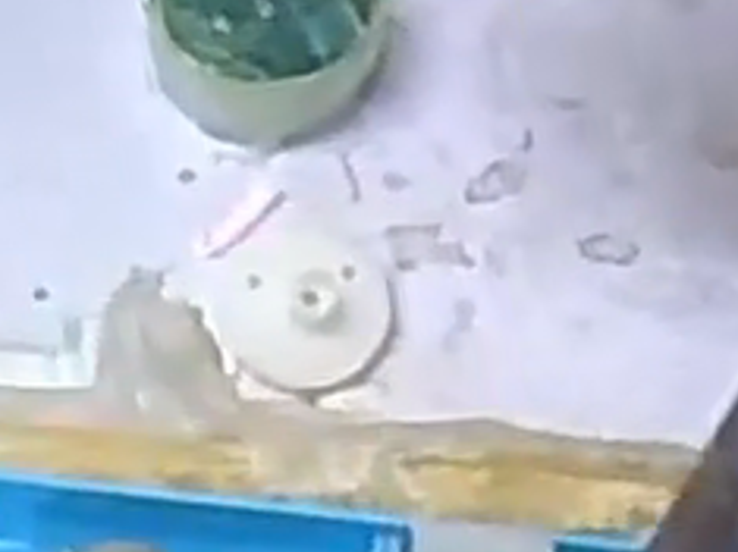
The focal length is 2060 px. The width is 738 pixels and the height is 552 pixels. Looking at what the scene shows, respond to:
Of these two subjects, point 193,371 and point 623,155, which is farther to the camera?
point 623,155

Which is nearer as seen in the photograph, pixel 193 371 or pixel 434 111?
pixel 193 371

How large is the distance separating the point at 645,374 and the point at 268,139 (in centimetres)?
6.3

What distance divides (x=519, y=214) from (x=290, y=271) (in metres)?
0.04

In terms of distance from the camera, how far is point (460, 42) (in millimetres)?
313

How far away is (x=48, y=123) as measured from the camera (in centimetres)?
30.1

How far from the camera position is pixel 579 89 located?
0.31m

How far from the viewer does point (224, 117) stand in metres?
0.30

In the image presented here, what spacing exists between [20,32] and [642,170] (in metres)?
0.09

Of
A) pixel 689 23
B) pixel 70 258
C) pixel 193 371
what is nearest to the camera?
pixel 193 371

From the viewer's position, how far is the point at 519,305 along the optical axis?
0.29m

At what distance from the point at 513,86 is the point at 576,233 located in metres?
0.03

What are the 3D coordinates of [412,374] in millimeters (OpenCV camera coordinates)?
(6, 14, 286)

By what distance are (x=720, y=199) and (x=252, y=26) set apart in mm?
71

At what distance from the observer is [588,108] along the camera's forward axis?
310 mm

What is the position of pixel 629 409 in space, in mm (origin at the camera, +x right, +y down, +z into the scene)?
(35, 18, 285)

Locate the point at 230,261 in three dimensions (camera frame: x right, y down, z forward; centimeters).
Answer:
(-1.9, -0.2, 28.9)

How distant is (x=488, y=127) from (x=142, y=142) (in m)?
0.05

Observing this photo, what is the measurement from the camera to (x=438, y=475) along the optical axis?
234 mm

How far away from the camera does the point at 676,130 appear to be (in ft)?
1.01

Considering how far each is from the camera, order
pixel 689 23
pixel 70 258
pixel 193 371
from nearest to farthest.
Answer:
pixel 193 371 < pixel 70 258 < pixel 689 23

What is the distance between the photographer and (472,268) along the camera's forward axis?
0.29 metres

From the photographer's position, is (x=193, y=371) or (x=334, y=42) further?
(x=334, y=42)
